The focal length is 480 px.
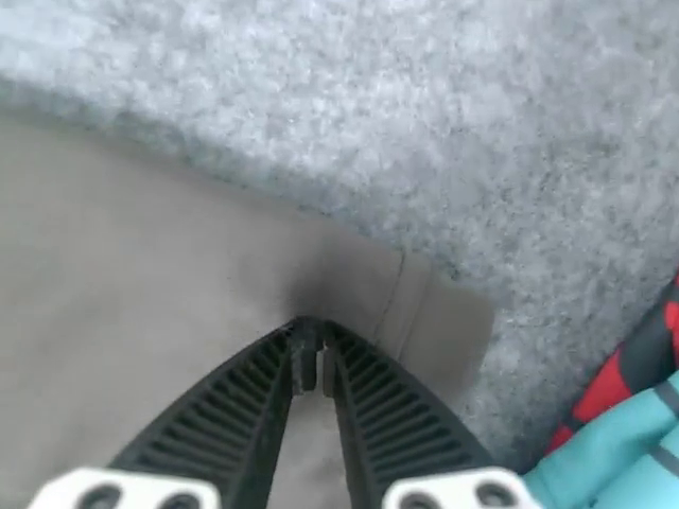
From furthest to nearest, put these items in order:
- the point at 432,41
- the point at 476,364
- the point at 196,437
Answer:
the point at 476,364 → the point at 432,41 → the point at 196,437

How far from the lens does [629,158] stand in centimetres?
13.2

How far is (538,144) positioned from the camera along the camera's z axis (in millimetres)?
129

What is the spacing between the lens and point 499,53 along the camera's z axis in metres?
0.122

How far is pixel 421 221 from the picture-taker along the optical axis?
135mm

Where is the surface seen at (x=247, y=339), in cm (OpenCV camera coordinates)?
(-2.6, 2.6, 14.3)

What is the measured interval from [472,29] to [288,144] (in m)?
0.053

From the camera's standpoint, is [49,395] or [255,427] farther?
[49,395]

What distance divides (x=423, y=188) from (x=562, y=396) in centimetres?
8.2

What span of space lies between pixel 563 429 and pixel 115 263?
0.478ft

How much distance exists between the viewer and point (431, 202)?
132 mm

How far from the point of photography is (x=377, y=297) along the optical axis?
14.3cm

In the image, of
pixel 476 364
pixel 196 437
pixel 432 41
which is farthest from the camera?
pixel 476 364

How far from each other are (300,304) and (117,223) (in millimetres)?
55

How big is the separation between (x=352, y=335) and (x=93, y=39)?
0.322ft

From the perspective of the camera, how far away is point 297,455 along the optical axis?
15.1 cm

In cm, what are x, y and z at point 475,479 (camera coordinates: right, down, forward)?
(2.2, 3.5, 7.4)

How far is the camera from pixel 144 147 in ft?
0.423

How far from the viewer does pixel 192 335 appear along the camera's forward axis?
0.138 metres

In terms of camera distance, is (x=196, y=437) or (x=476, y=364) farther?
(x=476, y=364)

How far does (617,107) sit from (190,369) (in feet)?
0.453

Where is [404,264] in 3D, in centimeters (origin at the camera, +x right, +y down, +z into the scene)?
(2.0, 0.4, 14.0)

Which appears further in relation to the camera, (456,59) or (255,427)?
(456,59)
